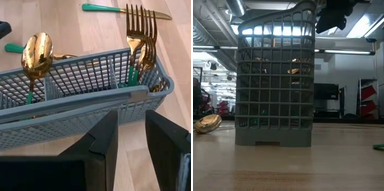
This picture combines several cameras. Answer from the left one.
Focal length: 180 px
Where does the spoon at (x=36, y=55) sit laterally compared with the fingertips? left by 12.3 centimetres
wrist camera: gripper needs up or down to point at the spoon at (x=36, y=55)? up
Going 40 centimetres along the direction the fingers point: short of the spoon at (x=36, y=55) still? nope
